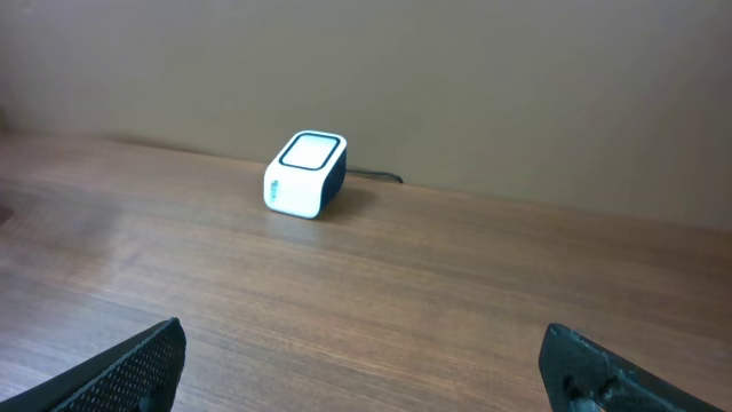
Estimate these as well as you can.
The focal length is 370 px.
Q1. the surface at (x=564, y=90) further from lens than the surface at (x=168, y=29)
(Y/N)
A1. N

Q2. If I'm looking through this camera, how far away is the surface at (x=506, y=359)? Don't use digits.
A2. thirty-one centimetres

Q3. What's the z-distance of the surface at (x=89, y=302) from the camera? Don't use digits.
A3. thirty-five centimetres

Q4. Measure how much further back the surface at (x=157, y=246) is relative to the surface at (x=456, y=319). Don't use digits.
A4. nine centimetres

Q5. how far apart the surface at (x=506, y=359) and the surface at (x=89, y=302)
Don't use digits.
A5. thirty-nine centimetres

Q6. Could you estimate how far the surface at (x=589, y=152) is from the camera? Don't use digits.
A6. fifty-three centimetres

